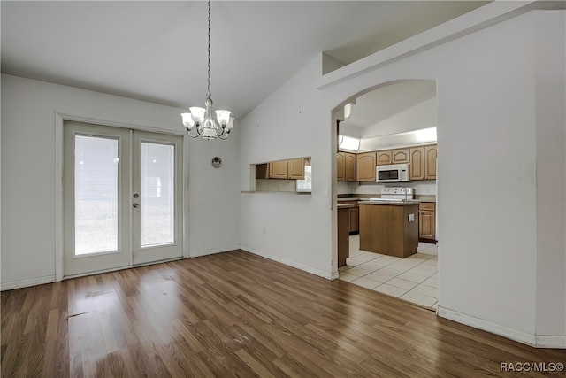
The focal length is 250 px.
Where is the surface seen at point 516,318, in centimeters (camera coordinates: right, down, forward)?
(182, 101, 192)

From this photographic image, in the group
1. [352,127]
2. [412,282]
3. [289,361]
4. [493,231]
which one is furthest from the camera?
[352,127]

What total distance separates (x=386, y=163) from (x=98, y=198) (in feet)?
19.7

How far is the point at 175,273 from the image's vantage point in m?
3.50

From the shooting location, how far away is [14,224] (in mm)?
2926

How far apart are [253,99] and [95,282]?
3514 millimetres

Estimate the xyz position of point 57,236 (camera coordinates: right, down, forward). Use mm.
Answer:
(-2914, 618, 3180)

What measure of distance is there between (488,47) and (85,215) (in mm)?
4935

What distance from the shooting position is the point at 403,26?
9.49 ft

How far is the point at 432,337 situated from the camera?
6.43 feet

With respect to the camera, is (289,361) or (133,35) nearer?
(289,361)

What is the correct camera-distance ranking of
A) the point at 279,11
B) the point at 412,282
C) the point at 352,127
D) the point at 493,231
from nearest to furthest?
the point at 493,231
the point at 279,11
the point at 412,282
the point at 352,127

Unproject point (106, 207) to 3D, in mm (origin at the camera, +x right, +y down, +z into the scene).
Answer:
(-2583, 272, 3596)

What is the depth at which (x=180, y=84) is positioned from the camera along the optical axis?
3549 mm

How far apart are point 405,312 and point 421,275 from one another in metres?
1.21

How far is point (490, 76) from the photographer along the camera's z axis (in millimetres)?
2033

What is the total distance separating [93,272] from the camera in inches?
137

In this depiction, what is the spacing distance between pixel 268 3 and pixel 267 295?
307cm

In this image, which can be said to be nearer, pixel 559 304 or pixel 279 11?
pixel 559 304

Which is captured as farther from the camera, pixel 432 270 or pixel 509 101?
pixel 432 270

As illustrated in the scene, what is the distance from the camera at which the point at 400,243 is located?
13.9 ft

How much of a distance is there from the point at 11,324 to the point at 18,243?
1.24 m

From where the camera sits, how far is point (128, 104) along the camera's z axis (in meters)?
3.68
